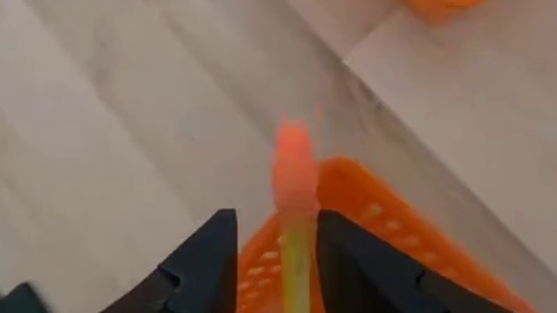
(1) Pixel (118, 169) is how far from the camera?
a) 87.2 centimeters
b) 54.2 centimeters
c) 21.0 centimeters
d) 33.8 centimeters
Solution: c
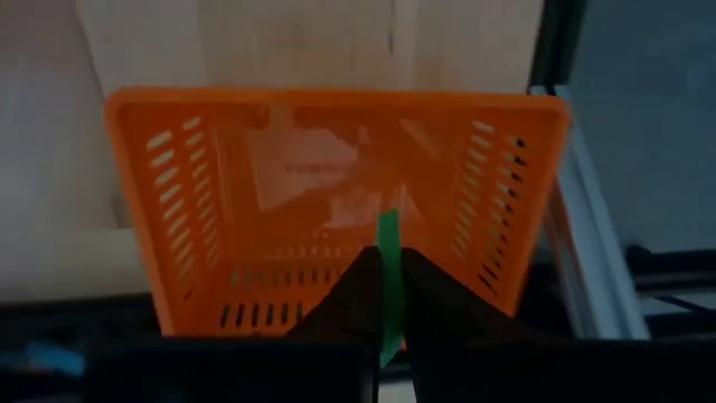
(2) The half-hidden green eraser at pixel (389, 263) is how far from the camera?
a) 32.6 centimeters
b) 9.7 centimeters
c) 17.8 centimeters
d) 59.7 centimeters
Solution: b
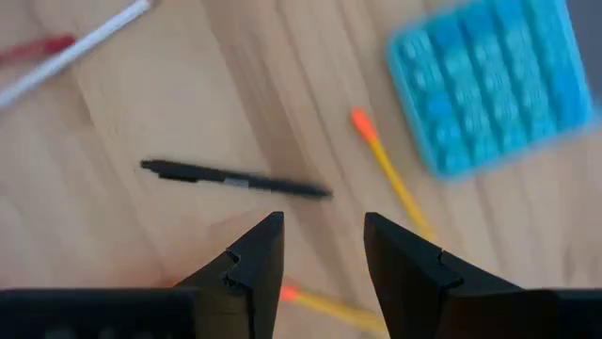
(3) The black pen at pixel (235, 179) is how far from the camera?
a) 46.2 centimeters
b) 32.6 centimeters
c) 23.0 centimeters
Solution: c
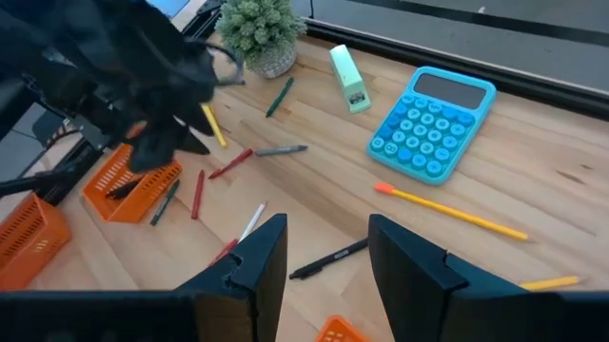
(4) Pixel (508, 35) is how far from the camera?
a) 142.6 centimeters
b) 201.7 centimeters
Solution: a
